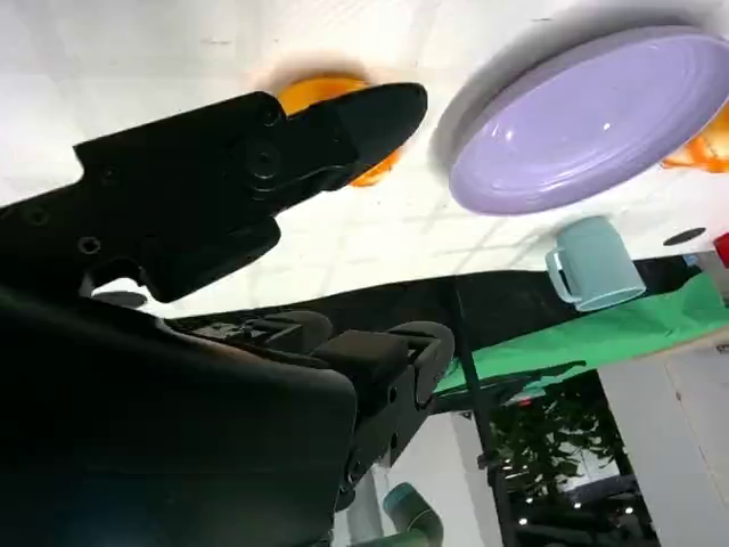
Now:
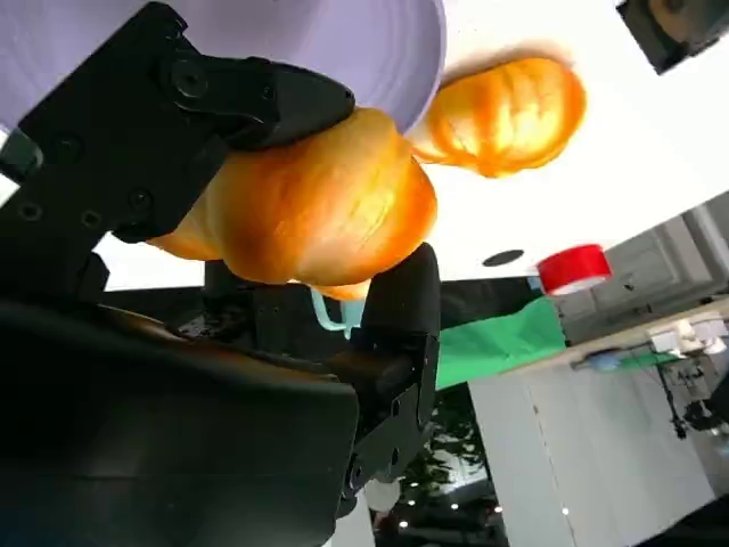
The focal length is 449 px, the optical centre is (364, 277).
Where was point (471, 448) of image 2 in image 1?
[597, 441]
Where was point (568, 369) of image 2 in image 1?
[715, 352]
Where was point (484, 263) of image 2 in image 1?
[666, 243]
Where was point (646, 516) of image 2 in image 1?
out of view
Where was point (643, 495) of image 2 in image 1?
out of view
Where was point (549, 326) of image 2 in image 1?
[712, 302]
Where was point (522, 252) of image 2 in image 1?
[704, 229]
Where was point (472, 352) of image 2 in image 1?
[635, 329]
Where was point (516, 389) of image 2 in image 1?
[654, 375]
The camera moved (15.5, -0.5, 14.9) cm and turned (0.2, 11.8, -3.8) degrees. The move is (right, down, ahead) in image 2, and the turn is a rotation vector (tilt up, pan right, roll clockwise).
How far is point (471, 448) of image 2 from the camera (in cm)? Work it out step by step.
Match in image 1: (597, 441)
Lens distortion: small
Corrected for the turn = (597, 441) rotated by (-0.2, -11.8, 3.8) degrees = (480, 441)
Disparity in x = 480 - 471 = 9 px, too small to triangulate
Depth by eye ≈ 419.0 cm
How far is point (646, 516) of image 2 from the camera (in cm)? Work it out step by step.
Match in image 1: out of view, so can't triangulate
Depth by eye ≈ 237.0 cm
